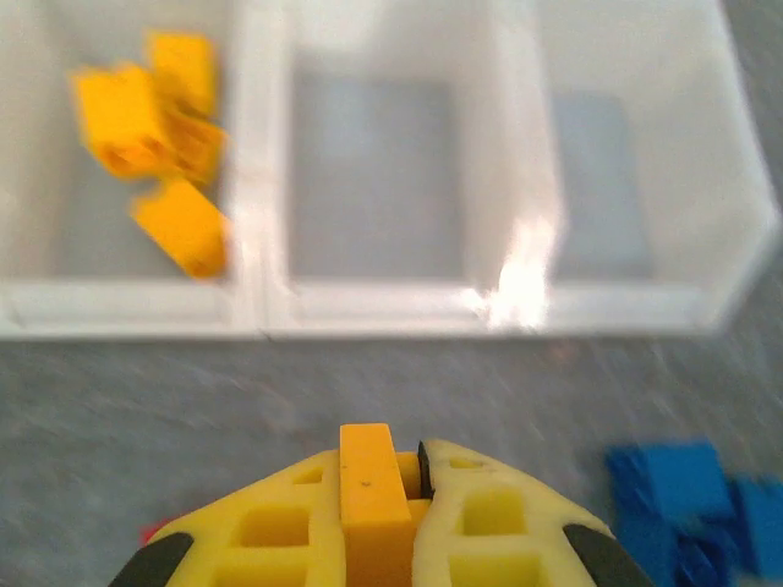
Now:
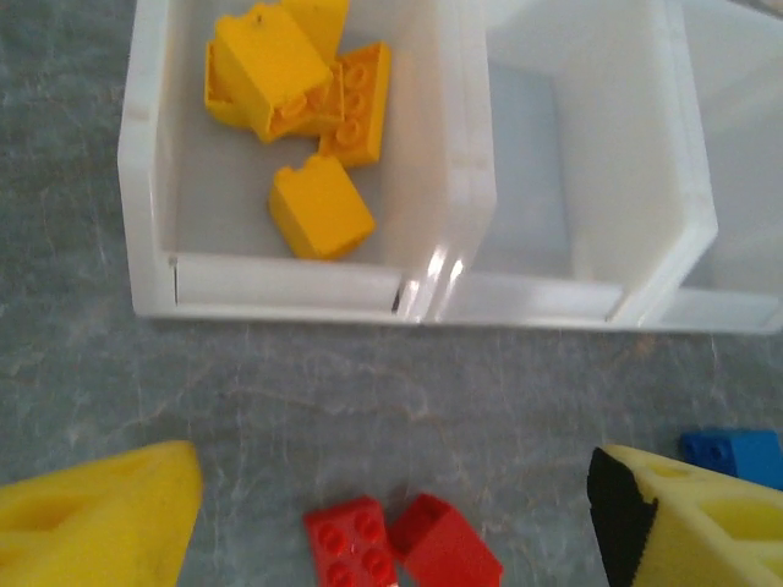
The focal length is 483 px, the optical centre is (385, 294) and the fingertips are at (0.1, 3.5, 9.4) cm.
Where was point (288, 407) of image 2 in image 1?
[150, 421]
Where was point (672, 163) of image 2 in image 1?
[507, 150]
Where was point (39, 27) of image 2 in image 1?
out of view
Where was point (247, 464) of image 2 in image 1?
[106, 473]
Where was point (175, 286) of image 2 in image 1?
[14, 311]
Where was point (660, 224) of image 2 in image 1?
[504, 214]
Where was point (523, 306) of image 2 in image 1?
[368, 311]
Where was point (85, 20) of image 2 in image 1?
out of view
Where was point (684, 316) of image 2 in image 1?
[574, 312]
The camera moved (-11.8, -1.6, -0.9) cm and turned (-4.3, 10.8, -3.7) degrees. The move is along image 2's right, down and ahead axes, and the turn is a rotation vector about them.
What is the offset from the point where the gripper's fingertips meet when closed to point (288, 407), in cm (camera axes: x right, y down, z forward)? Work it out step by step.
In image 1: (150, 421)
Lens distortion: small
Without the rotation = (150, 421) rotated by (4.3, -10.8, 3.7) degrees = (22, 376)
Shift in x = 22 - 288 = -266 px
Pixels from centre = 22 - 385 = -363 px
Depth = (focal length · move right - pixels from centre · move ahead) / shift = (483 · (-11.8) - (-363) · (-0.9)) / (-266) = (-5699.4 - 326.7) / (-266) = -6026.1 / (-266) = 22.7 cm
Right of the camera = (x - centre x) · depth / focal length = (288 - 385) · 22.7 / 483 = -4.6 cm
Down from the camera = (y - centre y) · depth / focal length = (407 - 294) · 22.7 / 483 = 5.3 cm
From the fingertips = (right, down, depth) - fingertips = (-4.6, 5.3, 22.7) - (0.1, 3.5, 9.4) = (-4.7, 1.8, 13.3) cm
Between the fingers? no
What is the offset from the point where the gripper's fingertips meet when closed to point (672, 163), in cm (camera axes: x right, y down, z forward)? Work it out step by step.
In image 1: (507, 150)
Lens distortion: small
Without the rotation = (507, 150) rotated by (4.3, -10.8, 3.7) degrees = (425, 120)
Shift in x = 425 - 672 = -247 px
Pixels from centre = 425 - 385 = 40 px
Depth = (focal length · move right - pixels from centre · move ahead) / shift = (483 · (-11.8) - 40 · (-0.9)) / (-247) = (-5699.4 - (-36)) / (-247) = -5663.4 / (-247) = 22.9 cm
Right of the camera ≈ 13.8 cm
Down from the camera ≈ -6.3 cm
From the fingertips = (right, down, depth) - fingertips = (13.8, -6.3, 22.9) - (0.1, 3.5, 9.4) = (13.7, -9.8, 13.5) cm
Between the fingers? no
